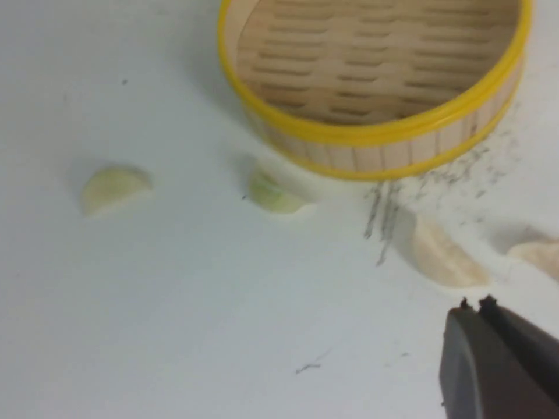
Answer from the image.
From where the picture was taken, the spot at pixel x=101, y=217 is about 439 mm away.
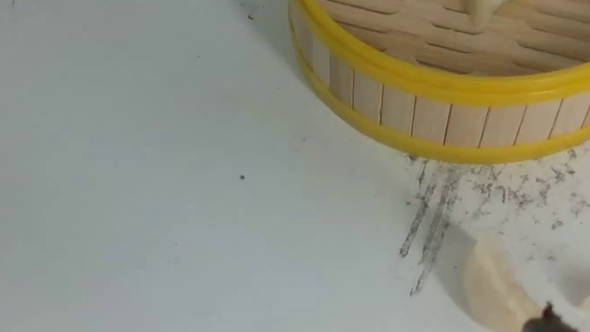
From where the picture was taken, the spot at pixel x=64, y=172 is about 469 mm away.
